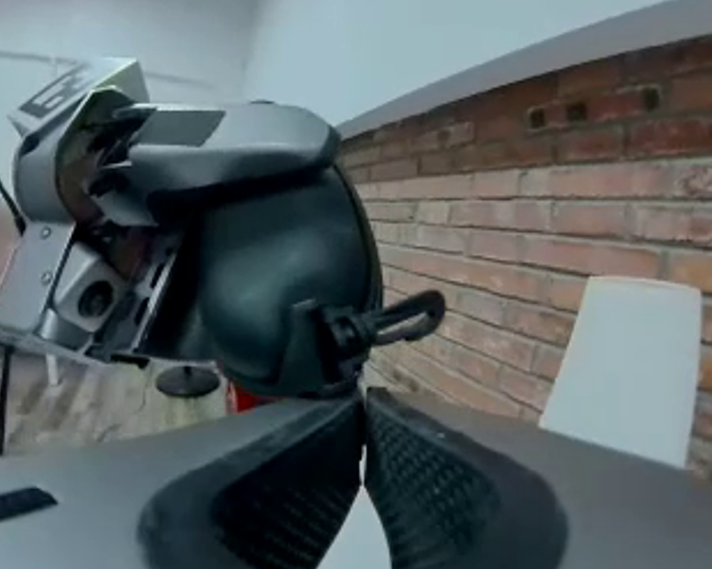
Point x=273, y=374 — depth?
approx. 11.3 centimetres
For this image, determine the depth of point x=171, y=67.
approx. 206.3 centimetres
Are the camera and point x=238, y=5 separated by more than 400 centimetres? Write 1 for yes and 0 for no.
0
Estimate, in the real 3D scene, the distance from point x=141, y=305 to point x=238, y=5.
approx. 305.4 centimetres
